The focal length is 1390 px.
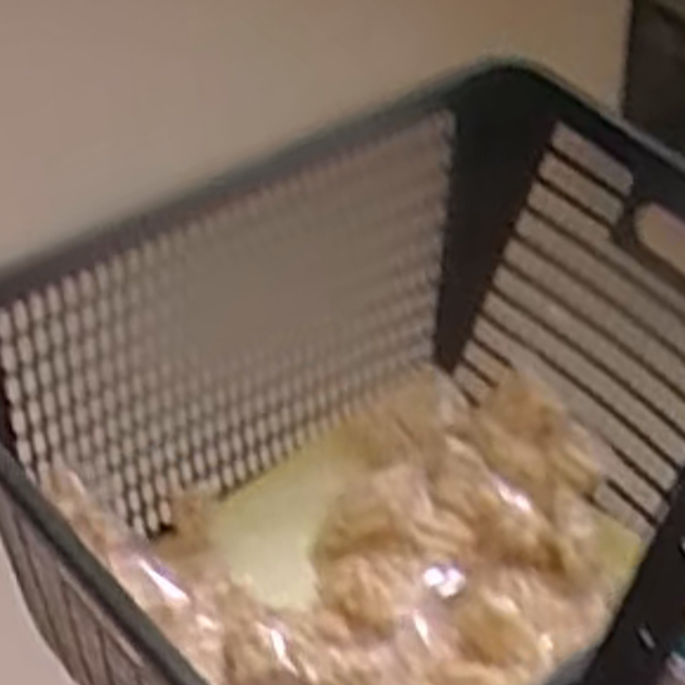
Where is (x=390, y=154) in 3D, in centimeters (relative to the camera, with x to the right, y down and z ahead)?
(3.4, -13.4, 100.8)

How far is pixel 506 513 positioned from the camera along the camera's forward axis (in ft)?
3.350

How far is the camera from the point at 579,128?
3.456 ft

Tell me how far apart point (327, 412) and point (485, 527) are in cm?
16.5

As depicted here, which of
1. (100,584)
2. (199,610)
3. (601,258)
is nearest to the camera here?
(100,584)

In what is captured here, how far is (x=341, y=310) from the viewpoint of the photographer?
106.6cm

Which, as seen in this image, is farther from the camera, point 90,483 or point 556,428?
point 556,428

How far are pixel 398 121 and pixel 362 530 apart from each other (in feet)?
1.006

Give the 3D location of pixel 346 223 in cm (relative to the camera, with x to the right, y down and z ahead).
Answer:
(0.2, -8.7, 101.9)

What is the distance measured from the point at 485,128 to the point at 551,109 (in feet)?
0.173

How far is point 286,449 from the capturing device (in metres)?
1.107

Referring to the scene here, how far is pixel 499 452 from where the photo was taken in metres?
1.088

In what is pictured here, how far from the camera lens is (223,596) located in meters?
0.974

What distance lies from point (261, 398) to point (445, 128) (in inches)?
9.48

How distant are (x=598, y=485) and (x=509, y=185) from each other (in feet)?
0.824

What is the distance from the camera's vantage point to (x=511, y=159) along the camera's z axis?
105.6cm

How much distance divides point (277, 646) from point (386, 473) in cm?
22.2

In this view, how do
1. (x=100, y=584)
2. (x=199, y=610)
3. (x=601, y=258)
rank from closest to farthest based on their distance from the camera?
(x=100, y=584) < (x=199, y=610) < (x=601, y=258)

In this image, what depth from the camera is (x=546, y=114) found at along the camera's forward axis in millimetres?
1048

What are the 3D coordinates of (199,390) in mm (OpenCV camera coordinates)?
(-104, 35, 1007)

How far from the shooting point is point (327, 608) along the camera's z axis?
1.025 metres

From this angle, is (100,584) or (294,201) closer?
(100,584)

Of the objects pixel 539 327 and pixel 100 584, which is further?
pixel 539 327
